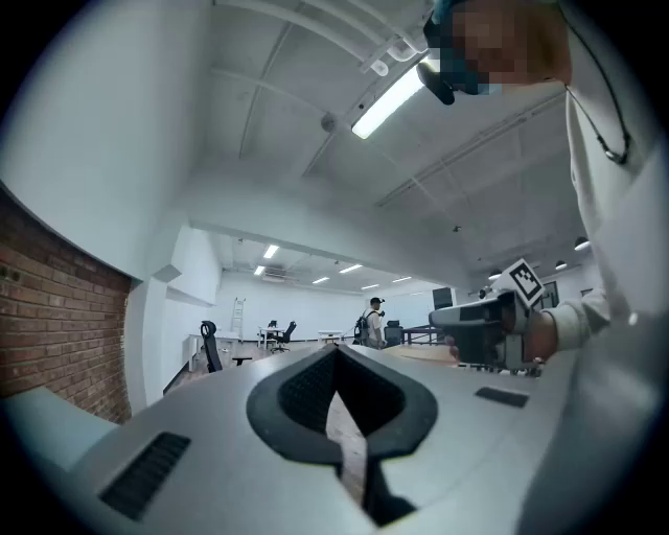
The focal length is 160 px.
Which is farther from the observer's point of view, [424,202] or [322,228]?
[424,202]

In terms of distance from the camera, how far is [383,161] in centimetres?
208.1

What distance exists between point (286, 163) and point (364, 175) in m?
1.233

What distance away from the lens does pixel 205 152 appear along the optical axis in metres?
1.419

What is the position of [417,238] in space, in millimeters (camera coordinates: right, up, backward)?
(2127, 729, -3740)

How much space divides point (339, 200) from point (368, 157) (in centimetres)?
81.2

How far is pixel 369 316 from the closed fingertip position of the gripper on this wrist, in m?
2.976

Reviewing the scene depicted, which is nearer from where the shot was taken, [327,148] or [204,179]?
[204,179]

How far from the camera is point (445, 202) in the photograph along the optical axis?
2.776 metres

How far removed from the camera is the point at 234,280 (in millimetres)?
6050

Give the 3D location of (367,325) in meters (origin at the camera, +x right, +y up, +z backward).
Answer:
(0.621, -1.106, -2.846)

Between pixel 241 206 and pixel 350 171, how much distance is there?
5.622ft

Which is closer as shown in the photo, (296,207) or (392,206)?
(296,207)

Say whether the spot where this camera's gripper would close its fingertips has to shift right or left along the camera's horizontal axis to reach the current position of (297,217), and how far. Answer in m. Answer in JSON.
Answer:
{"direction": "left", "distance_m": 0.497}

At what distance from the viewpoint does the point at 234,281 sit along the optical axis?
19.832 feet

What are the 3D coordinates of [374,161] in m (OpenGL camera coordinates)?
(0.608, 1.604, -2.090)

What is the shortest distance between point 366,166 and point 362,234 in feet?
3.617

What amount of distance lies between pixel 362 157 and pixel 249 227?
6.054 feet

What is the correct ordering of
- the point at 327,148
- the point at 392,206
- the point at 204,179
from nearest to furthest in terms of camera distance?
the point at 204,179 < the point at 327,148 < the point at 392,206

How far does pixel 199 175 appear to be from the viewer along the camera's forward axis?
1358 mm

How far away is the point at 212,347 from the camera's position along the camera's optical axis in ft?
4.306

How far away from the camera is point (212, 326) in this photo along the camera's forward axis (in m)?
1.403

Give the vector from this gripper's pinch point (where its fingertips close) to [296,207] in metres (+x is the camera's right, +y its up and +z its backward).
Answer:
(-0.523, 0.861, -1.911)

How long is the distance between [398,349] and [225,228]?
2899 millimetres

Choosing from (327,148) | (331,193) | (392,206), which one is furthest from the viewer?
(392,206)

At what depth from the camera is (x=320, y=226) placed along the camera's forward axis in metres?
2.182

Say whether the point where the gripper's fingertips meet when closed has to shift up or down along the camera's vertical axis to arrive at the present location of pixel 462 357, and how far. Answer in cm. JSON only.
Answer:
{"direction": "down", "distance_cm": 8.7}
